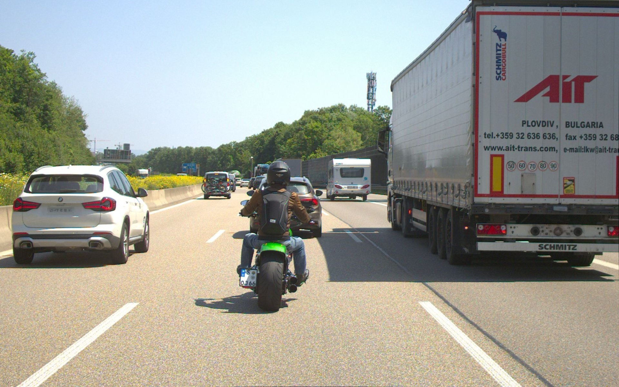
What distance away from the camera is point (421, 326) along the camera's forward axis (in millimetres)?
11051

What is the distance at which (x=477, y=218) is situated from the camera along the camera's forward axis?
17.4m

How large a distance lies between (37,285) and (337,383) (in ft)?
26.2

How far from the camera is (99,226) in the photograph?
17.2 m

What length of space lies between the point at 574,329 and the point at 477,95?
5.28 metres

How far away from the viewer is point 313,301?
43.6 ft

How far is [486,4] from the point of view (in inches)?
608

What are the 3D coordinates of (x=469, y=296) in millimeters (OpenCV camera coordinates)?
(2046, 1334, 13911)

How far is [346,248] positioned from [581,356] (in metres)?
13.5

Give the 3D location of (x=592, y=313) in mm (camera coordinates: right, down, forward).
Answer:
(3143, 1361, 12192)

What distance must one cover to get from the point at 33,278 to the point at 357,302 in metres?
5.55

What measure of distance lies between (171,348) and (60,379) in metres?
1.52

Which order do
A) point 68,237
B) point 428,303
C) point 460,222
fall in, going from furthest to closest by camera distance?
point 460,222 > point 68,237 > point 428,303

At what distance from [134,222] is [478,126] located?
6.31m

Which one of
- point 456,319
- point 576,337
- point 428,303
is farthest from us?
point 428,303

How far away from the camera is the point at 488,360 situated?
29.8 ft

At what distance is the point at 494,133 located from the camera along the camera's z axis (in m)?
15.3

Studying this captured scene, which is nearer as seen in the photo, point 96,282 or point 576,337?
point 576,337

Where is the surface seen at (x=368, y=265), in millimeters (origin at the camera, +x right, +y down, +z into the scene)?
(1026, 1264, 18589)

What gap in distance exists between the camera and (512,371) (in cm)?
862

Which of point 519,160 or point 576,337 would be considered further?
point 519,160

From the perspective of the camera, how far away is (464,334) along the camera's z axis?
10.5 m

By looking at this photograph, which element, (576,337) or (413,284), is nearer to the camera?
(576,337)
